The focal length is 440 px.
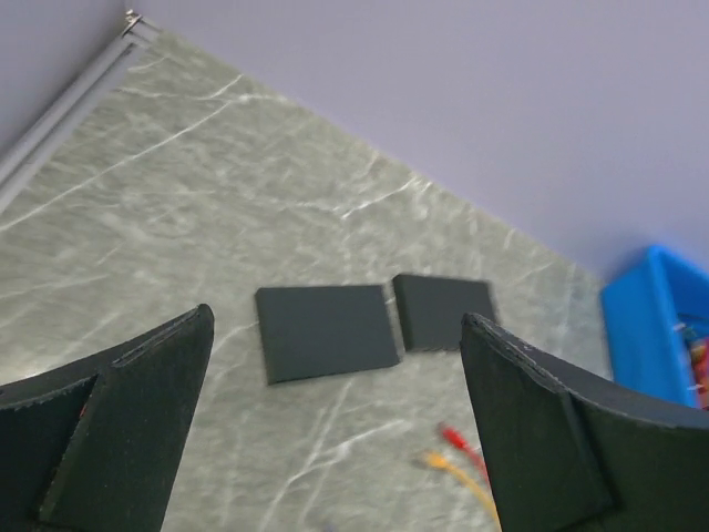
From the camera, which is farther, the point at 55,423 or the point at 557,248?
the point at 557,248

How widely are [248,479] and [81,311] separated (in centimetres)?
21.8

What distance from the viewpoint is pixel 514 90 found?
1.870ft

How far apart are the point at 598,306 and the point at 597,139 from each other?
1.081 ft

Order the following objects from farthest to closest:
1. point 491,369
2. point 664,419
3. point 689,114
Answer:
point 689,114, point 491,369, point 664,419

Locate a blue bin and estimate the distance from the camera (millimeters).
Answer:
(659, 323), 655 millimeters

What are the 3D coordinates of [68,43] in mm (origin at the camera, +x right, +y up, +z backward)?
(-324, 256, -488)

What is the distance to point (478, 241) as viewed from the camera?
2.313 ft

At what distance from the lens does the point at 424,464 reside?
1.611ft

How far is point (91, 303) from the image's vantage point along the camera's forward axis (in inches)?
15.82

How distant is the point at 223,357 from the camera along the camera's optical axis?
1.433ft

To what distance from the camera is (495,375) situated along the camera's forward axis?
4.50 inches

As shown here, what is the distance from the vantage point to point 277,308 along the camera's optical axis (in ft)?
1.518

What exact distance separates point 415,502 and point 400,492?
0.071ft

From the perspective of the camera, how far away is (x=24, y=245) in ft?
1.299

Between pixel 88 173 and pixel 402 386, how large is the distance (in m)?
0.421

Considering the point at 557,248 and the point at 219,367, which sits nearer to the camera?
the point at 219,367

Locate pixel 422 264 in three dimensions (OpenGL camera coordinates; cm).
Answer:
(10.0, 0.6, -62.4)
